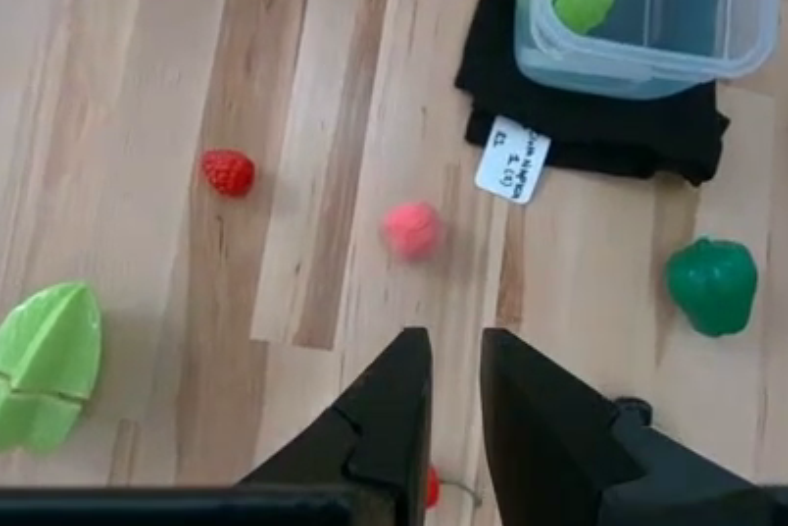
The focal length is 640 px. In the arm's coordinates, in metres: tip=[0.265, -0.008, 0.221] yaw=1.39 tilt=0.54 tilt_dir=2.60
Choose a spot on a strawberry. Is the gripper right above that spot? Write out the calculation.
Strawberry: pixel (230, 171)
Going straight down, the gripper lands at: (338, 352)
Error right in the picture ≈ -0.057 m
Error up in the picture ≈ 0.091 m
Picture right, in the arm's axes = (cos(yaw), sin(yaw)) = (cos(1.39), sin(1.39)) = (0.180, 0.984)
Picture up, in the arm's axes = (-sin(yaw), cos(yaw)) = (-0.984, 0.180)
Move = error right * picture right + error up * picture up = -0.057 * (0.180, 0.984) + 0.091 * (-0.984, 0.180) = (-0.100, -0.040) m
New position = tip + move = (0.265, -0.008) + (-0.100, -0.040) = (0.165, -0.048) m
Length of the move = sqrt((-0.100)^2 + (-0.040)^2) = 0.108 m
Lined up (within 0.02 m)? 0.108 >= 0.02, so no
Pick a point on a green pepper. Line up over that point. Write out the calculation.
Green pepper: pixel (716, 287)
Going straight down, the gripper lands at: (338, 352)
Error right in the picture ≈ 0.204 m
Error up in the picture ≈ 0.034 m
Picture right, in the arm's axes = (cos(yaw), sin(yaw)) = (cos(1.39), sin(1.39)) = (0.180, 0.984)
Picture up, in the arm's axes = (-sin(yaw), cos(yaw)) = (-0.984, 0.180)
Move = error right * picture right + error up * picture up = 0.204 * (0.180, 0.984) + 0.034 * (-0.984, 0.180) = (0.003, 0.207) m
New position = tip + move = (0.265, -0.008) + (0.003, 0.207) = (0.268, 0.199) m
Length of the move = sqrt(0.003^2 + 0.207^2) = 0.207 m
Lined up to begin with (within 0.02 m)? 0.207 >= 0.02, so no
